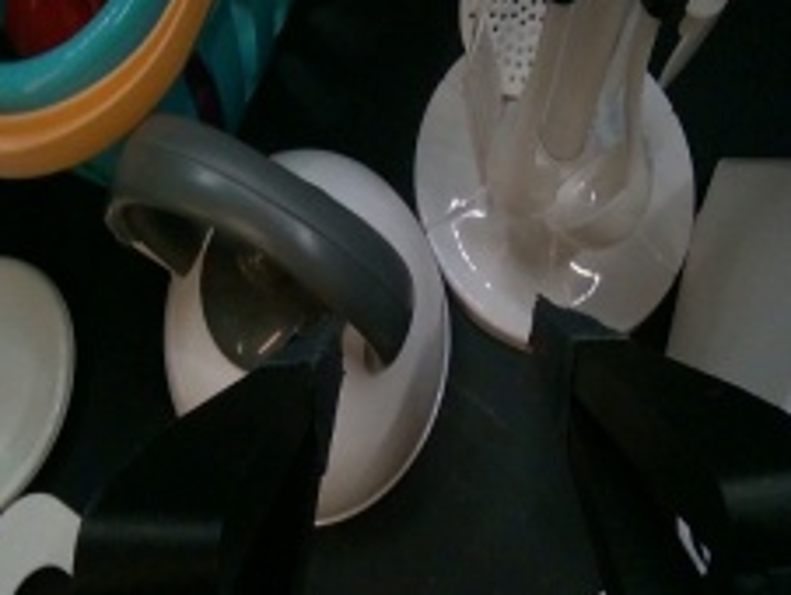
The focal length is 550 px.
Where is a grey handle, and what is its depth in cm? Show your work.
Pixel: (176, 180)
Endpoints: (119, 168), (412, 293)
Apparent size = √((412 - 119)² + (293 - 168)²) = 319 px
Real size ≈ 9.2 cm
Depth = focal length × real size / apparent size = 550 × 9.2 / 319 = 15.9 cm
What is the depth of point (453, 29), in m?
0.307
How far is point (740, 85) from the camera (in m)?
0.289
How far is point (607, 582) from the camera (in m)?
0.110
